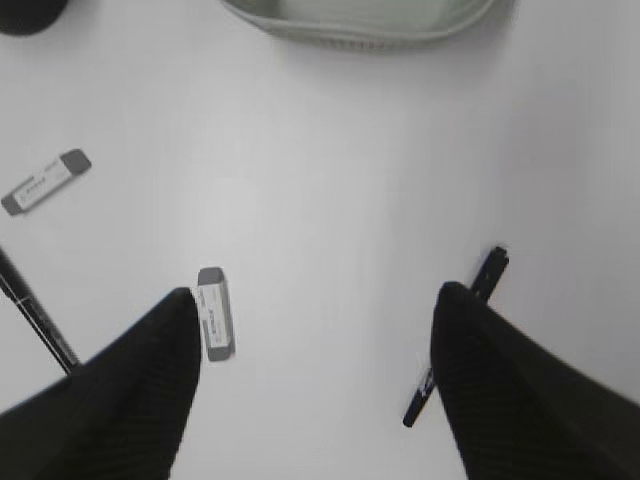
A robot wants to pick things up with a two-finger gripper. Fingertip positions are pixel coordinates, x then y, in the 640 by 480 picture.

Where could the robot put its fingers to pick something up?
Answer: [[464, 257], [515, 281]]

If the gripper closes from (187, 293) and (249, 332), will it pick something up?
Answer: Yes

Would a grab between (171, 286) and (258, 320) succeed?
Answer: Yes

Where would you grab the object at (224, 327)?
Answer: [[192, 317], [244, 312]]

